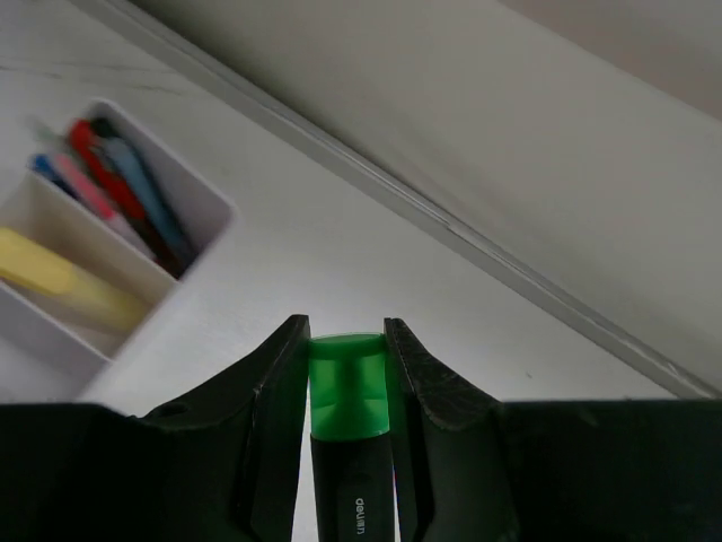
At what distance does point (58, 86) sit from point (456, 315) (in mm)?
409

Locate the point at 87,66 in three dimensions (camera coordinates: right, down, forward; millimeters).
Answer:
(-230, -175, 362)

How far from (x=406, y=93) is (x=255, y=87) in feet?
0.540

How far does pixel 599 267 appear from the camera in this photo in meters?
0.475

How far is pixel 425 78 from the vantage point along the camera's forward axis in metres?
0.358

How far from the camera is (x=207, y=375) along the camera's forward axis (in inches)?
13.42

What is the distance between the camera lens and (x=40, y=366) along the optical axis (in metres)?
0.274

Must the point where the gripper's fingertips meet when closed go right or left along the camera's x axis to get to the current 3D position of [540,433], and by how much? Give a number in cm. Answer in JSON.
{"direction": "right", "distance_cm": 1.9}

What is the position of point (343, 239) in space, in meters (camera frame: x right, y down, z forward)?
(-0.020, -0.036, 0.428)

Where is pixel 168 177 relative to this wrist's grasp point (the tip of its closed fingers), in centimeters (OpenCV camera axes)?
(-10.7, -7.3, 10.3)

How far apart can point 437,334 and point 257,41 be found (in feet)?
1.082

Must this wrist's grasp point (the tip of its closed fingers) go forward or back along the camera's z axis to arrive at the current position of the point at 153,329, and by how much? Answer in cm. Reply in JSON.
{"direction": "forward", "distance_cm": 9.0}

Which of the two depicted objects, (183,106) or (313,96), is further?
(313,96)

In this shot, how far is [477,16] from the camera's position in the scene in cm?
29.7

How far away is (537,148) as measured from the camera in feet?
1.211

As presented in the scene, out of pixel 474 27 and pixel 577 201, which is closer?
pixel 474 27

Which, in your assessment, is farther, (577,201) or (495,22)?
(577,201)

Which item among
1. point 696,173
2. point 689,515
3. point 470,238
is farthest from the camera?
point 470,238

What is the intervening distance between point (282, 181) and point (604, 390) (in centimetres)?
45.5

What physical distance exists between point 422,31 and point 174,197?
0.215 m

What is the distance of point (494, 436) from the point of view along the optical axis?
3.4cm

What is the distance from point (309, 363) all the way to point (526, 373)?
0.418m

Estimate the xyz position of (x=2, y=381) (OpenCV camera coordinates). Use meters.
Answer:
(-0.225, 0.065, 0.272)

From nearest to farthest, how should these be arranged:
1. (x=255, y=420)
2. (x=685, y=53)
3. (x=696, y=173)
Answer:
(x=255, y=420)
(x=685, y=53)
(x=696, y=173)

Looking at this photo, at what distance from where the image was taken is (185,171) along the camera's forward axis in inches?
9.47

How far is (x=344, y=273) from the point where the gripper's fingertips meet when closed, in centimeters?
27.0

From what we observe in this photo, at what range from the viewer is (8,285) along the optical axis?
0.243 metres
